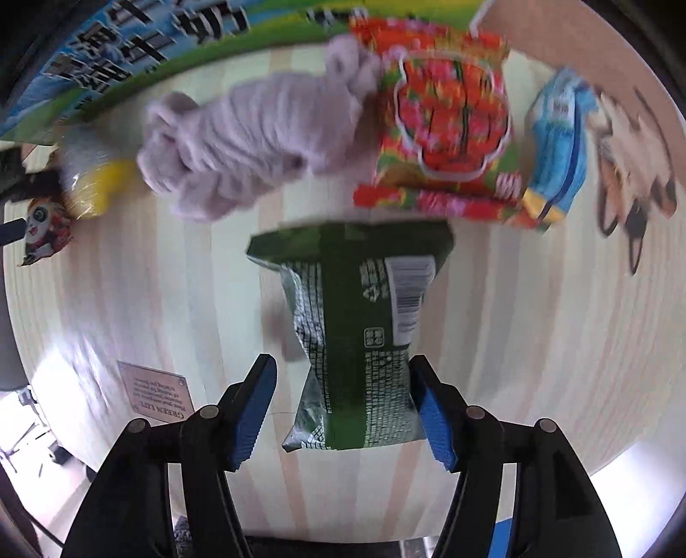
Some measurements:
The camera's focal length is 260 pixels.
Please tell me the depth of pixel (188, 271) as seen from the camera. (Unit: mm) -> 133 mm
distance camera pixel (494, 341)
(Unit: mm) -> 138 mm
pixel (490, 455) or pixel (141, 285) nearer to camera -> pixel (490, 455)
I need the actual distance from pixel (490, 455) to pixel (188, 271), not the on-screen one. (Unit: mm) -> 159 mm
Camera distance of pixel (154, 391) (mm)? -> 150 mm
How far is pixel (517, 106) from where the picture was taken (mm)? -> 108 mm
